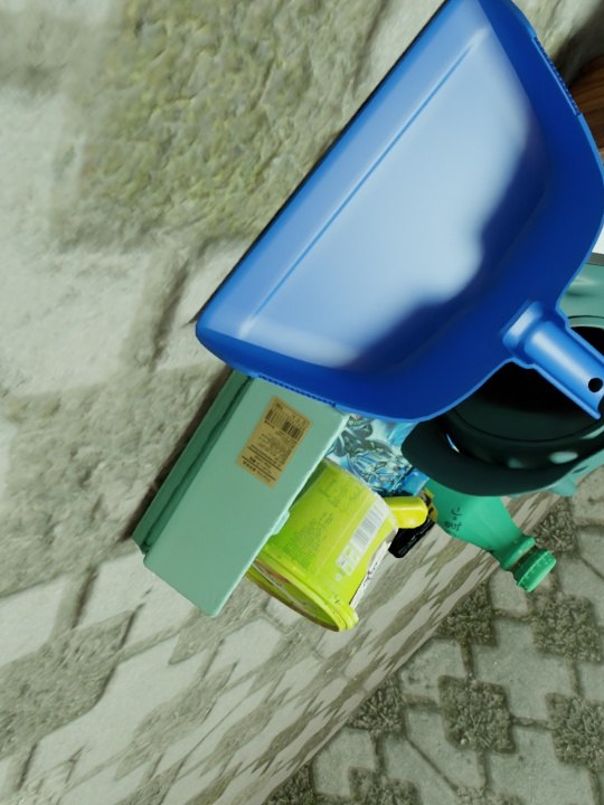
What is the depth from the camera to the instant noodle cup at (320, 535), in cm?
81.8
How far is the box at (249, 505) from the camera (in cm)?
70.4
